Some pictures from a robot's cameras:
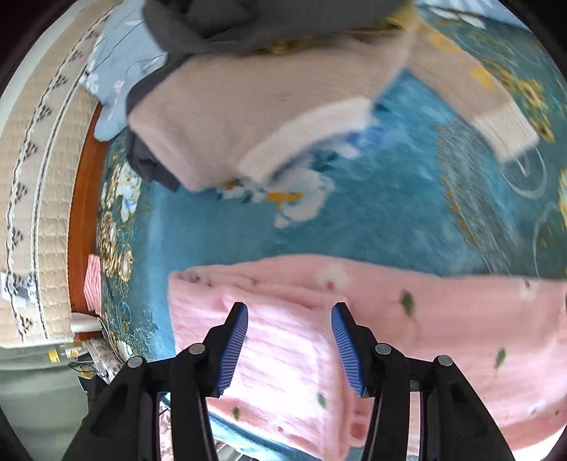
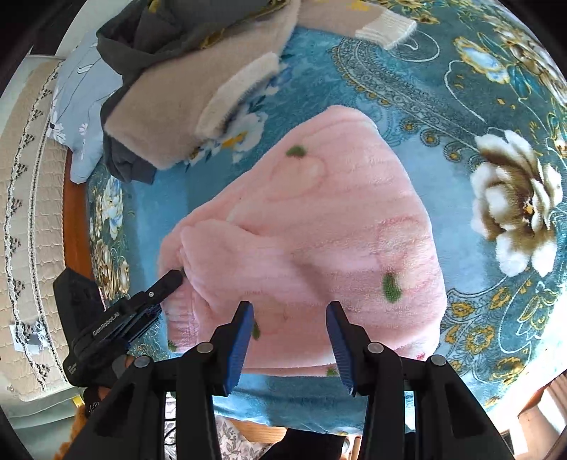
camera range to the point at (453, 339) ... 17 centimeters.
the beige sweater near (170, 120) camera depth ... 26 centimeters.
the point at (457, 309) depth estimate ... 17 centimeters.
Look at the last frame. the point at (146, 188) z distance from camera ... 40 centimeters.
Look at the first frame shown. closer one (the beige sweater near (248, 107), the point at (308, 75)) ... The point at (308, 75).
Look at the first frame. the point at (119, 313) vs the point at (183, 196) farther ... The point at (119, 313).
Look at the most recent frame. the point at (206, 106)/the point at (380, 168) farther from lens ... The point at (206, 106).
